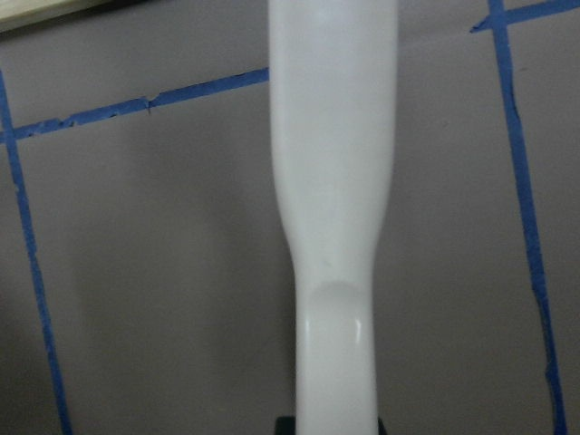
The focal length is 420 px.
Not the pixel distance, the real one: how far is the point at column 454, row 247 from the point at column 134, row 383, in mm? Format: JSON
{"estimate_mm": 281}

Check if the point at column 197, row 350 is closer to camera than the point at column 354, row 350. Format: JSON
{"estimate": false}

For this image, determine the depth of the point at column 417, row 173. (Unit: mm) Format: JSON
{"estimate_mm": 311}

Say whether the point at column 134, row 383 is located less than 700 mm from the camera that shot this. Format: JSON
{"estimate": true}

